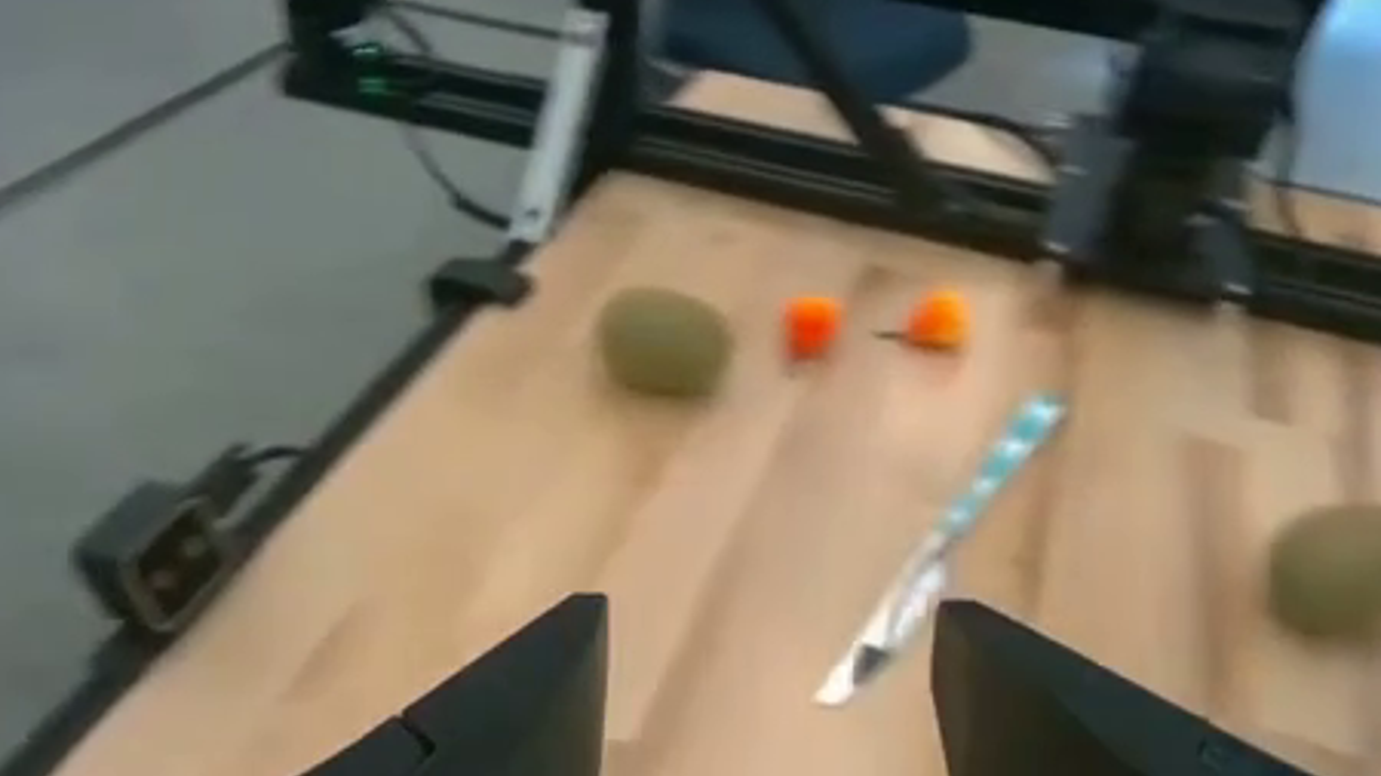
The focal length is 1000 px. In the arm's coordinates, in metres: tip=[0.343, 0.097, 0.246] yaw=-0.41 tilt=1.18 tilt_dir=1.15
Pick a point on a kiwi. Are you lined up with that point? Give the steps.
Kiwi: pixel (1351, 550)
Spot straight below the gripper: below the picture
Gap right in the picture ≈ 0.273 m
Gap up in the picture ≈ 0.214 m
Picture right, in the arm's axes = (cos(yaw), sin(yaw)) = (cos(-0.41), sin(-0.41)) = (0.917, -0.399)
Picture up, in the arm's axes = (-sin(yaw), cos(yaw)) = (0.399, 0.917)
Move = gap right × picture right + gap up × picture up = 0.273 × (0.917, -0.399) + 0.214 × (0.399, 0.917) = (0.336, 0.087) m
Goal = tip + move = (0.343, 0.097) + (0.336, 0.087) = (0.679, 0.184) m
Length of the move = √(0.336² + 0.087²) = 0.347 m
Lined up (within 0.02 m)? 0.347 ≥ 0.02, so no
